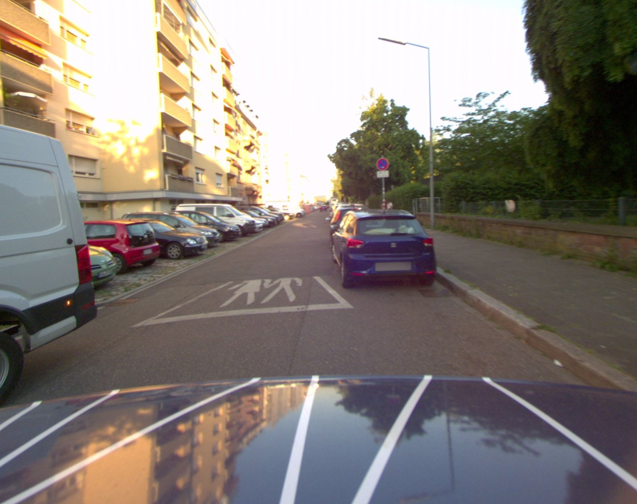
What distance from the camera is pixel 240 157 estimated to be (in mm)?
41568

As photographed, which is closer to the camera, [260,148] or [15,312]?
[15,312]

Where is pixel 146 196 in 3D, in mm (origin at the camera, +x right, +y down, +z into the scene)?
(-11183, -3639, 21161)

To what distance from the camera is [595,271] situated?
634cm

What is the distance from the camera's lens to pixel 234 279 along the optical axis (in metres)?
8.31

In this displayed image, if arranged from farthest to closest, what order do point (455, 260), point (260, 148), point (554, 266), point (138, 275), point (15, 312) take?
point (260, 148) → point (138, 275) → point (455, 260) → point (554, 266) → point (15, 312)

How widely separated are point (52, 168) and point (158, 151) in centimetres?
2029

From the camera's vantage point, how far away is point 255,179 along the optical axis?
1932 inches

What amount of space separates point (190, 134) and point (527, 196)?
24.2 meters

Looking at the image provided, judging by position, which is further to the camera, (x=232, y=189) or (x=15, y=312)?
(x=232, y=189)

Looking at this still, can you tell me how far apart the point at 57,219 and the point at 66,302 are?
2.91 ft

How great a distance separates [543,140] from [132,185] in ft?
75.1

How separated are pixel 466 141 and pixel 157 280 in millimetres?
15415

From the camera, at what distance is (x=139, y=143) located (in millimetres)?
21332

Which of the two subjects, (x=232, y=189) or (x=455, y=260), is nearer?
(x=455, y=260)

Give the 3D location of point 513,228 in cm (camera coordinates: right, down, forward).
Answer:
(518, -66, 890)

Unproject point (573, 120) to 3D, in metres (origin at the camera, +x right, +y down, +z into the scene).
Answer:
(4.41, -2.28, 5.56)

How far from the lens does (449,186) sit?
14.6m

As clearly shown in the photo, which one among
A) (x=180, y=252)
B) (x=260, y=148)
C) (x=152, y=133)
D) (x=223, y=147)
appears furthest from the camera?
(x=260, y=148)

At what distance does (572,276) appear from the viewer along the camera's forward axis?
6.32 metres

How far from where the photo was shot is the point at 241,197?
1536 inches

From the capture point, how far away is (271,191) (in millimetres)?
60303

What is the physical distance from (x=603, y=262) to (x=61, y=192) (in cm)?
840
